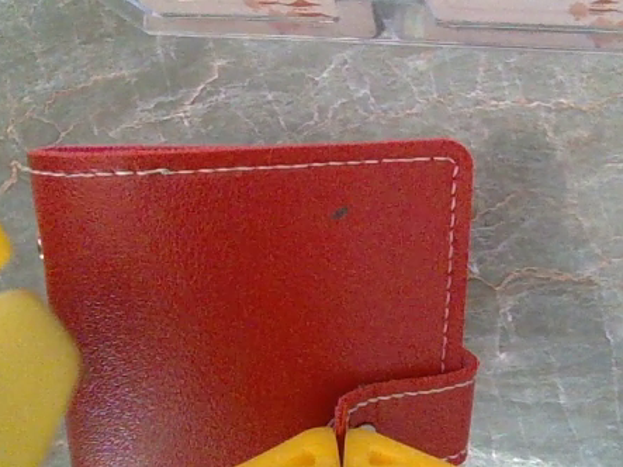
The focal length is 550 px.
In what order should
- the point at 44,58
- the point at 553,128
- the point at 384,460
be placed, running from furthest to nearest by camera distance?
the point at 44,58 > the point at 553,128 > the point at 384,460

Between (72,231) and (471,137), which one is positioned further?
(471,137)

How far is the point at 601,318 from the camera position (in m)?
0.171

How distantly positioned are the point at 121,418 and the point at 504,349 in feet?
0.427

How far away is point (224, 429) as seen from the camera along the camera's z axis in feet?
0.327

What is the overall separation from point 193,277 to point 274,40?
0.428ft

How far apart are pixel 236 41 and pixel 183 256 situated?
5.27 inches

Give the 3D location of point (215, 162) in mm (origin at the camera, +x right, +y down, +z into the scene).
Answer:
(-15, -11, 89)

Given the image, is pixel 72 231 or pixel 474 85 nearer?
pixel 72 231

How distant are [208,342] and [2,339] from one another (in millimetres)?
33

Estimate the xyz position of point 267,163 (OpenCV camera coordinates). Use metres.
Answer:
(-0.007, -0.011, 0.089)

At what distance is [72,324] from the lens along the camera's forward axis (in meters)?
0.093

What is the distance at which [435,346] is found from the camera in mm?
99

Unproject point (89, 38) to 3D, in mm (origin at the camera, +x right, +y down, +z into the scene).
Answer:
(-88, -78, 225)

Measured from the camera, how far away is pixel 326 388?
9.8 cm

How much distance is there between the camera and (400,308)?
0.316 ft

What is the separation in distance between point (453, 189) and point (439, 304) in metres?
0.021

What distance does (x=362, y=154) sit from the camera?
9.0 centimetres

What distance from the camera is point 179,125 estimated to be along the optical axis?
216mm

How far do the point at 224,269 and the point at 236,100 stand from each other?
127mm

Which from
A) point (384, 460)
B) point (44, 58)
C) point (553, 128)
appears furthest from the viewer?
point (44, 58)

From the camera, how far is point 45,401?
0.075 meters

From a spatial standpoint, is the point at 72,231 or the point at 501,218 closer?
the point at 72,231
